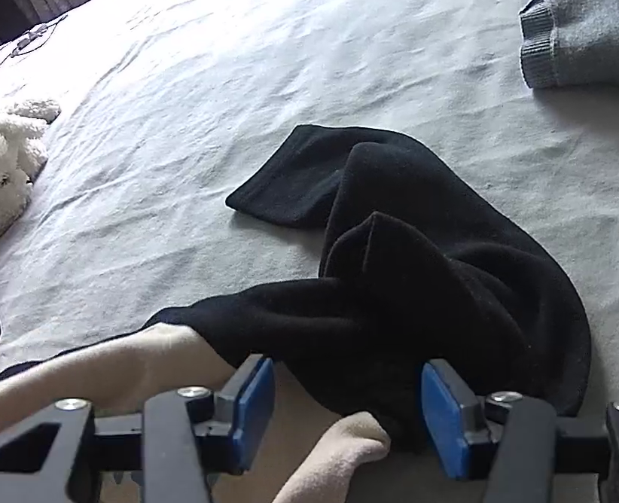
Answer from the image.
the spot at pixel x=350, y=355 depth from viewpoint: 20.8 cm.
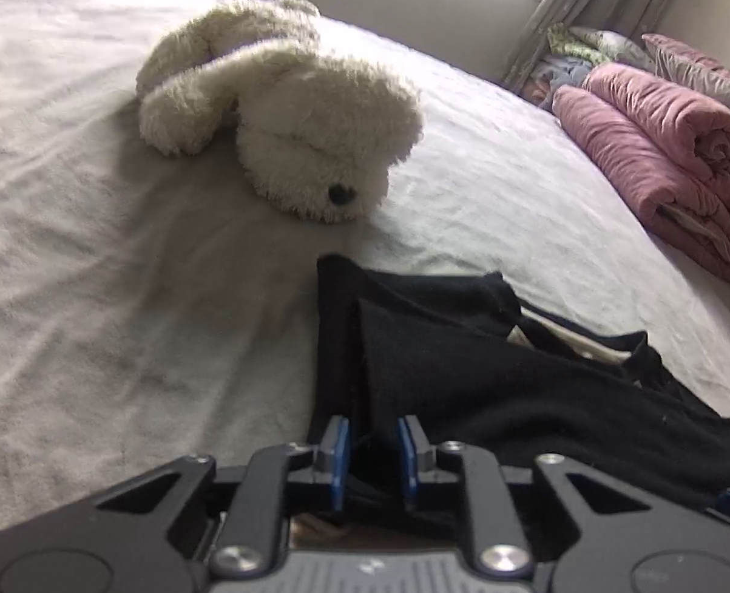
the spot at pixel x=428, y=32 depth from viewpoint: 198.7 cm.
